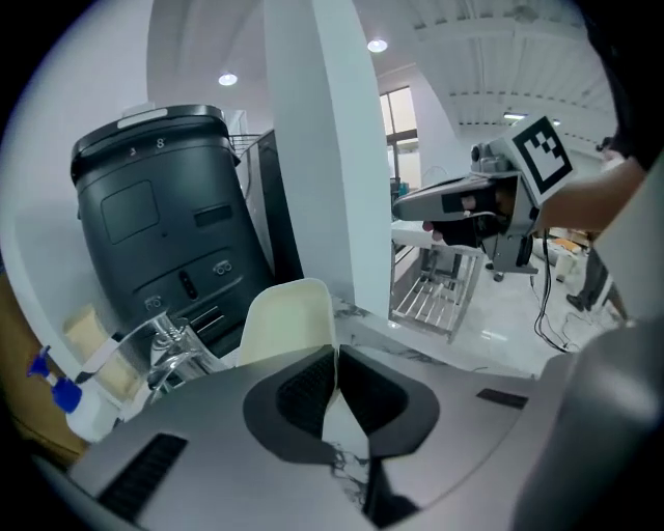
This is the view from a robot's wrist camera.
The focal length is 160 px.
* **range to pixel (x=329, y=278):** 45.2 centimeters
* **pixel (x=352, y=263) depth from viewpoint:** 36.3 centimeters
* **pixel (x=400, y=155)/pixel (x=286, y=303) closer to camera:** pixel (x=286, y=303)
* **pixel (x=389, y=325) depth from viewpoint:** 21.8 centimeters
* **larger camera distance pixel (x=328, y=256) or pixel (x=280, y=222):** pixel (x=280, y=222)
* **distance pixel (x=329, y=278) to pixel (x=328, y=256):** 7.1 centimeters
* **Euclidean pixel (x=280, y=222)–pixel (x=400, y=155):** 485.3 centimeters
